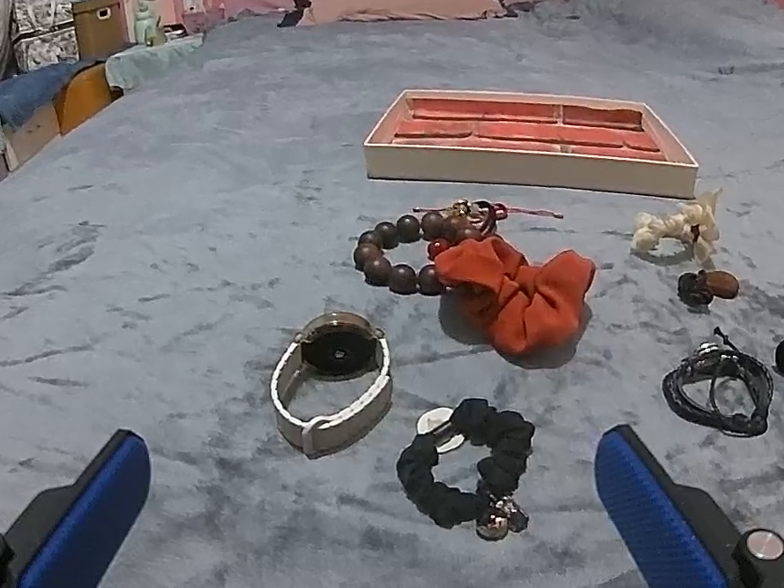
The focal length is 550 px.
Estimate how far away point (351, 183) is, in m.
0.53
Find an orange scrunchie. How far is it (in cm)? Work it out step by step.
Pixel: (526, 306)
Edges: (446, 284), (582, 311)
Size in pixels = sqrt((582 - 446)^2 + (311 - 284)^2) = 139 px
Real size: about 8.0 cm
Depth = focal length * real size / size in pixels = 550 * 8.0 / 139 = 31.7 cm
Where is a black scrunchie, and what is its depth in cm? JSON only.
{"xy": [507, 433], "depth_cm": 24.2}
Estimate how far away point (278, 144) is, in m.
0.65
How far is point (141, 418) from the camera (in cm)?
27.5
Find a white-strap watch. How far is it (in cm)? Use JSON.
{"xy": [340, 346], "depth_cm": 30.0}
